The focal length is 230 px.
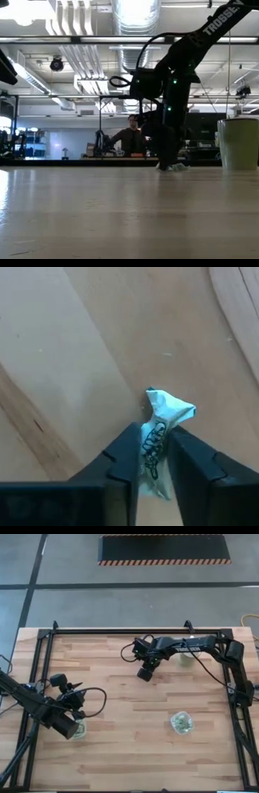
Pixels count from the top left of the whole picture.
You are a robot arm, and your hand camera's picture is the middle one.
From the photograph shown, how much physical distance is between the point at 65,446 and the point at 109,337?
54mm

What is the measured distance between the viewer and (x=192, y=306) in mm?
103

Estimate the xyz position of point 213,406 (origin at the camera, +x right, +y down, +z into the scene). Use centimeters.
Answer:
(4.0, 0.5, 11.0)

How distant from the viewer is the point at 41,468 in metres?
0.11

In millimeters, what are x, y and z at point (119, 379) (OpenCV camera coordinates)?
(-4, -8, 106)

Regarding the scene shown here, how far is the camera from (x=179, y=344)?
10.5cm

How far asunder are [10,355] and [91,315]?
39 millimetres

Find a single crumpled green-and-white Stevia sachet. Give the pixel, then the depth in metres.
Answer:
[167,409], 0.099 metres

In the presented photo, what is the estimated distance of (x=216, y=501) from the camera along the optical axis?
6.0 cm

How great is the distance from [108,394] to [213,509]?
63 millimetres

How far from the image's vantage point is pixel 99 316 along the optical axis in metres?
0.10

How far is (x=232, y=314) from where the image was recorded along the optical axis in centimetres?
10.4

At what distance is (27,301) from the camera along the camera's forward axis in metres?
0.10

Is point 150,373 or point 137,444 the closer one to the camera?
point 137,444

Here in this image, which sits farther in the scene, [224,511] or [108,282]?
[108,282]

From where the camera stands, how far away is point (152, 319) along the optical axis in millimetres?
103

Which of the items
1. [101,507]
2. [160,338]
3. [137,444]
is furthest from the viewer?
[160,338]
